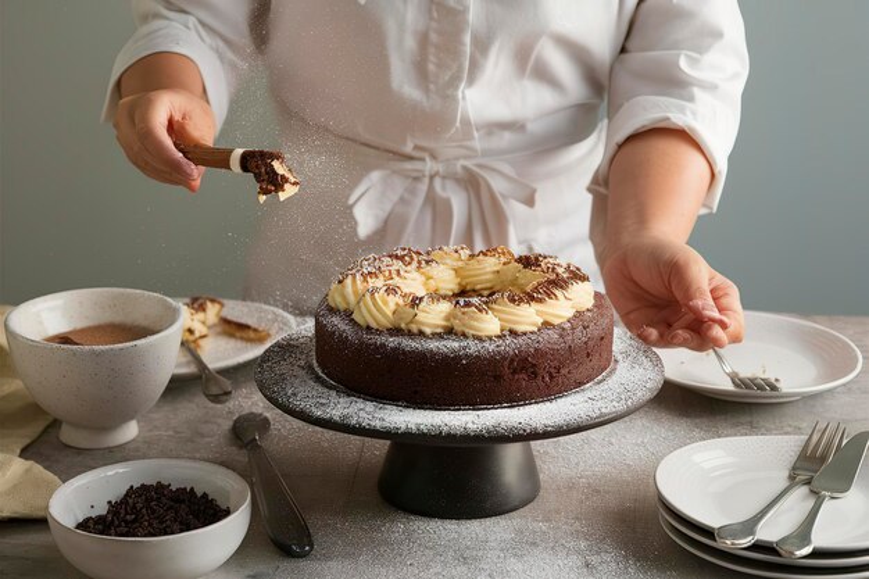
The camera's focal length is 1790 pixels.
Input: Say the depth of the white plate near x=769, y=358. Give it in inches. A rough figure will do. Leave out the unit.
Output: 61
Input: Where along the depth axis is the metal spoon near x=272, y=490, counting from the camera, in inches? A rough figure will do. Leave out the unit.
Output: 50
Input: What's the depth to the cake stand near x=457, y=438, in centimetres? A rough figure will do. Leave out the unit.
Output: 119
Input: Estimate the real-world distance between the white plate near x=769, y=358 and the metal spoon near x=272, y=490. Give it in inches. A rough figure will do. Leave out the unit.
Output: 20
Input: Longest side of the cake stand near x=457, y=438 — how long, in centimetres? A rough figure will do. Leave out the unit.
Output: 27
